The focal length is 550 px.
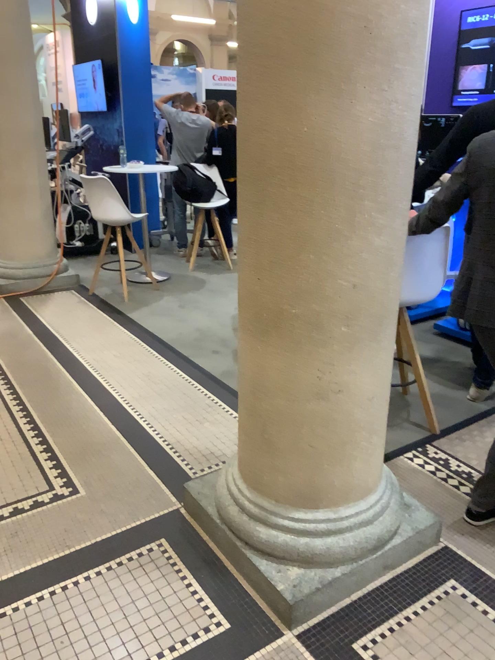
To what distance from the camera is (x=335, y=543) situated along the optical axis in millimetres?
1833

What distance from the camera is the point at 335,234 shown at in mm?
1534

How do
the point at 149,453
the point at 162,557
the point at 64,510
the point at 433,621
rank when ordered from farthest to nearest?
the point at 149,453 → the point at 64,510 → the point at 162,557 → the point at 433,621

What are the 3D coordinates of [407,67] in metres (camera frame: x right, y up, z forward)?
(0.43, 0.70, 1.48)

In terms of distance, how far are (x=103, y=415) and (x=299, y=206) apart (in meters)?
1.95

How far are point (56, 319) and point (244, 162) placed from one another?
333 centimetres

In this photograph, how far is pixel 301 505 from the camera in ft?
6.12

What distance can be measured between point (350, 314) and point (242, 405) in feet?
1.65

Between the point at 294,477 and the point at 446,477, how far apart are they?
3.24 feet

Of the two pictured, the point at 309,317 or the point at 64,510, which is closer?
the point at 309,317

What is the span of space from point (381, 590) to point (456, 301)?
1037mm

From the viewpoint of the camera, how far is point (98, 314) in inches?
181

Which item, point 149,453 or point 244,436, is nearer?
point 244,436

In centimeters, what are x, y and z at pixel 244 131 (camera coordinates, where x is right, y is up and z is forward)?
(-1, 55, 155)

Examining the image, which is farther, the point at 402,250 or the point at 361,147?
the point at 402,250

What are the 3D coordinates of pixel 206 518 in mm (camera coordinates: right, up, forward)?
(-164, -738, 2141)

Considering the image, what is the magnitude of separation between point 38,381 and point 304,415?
2.25 metres

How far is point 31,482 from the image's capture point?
2.46m

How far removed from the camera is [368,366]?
172cm

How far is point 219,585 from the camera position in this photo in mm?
1895

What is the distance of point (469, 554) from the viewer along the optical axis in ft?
6.66

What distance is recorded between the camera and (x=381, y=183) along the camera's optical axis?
1514 millimetres

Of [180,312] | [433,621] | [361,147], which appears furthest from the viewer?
[180,312]
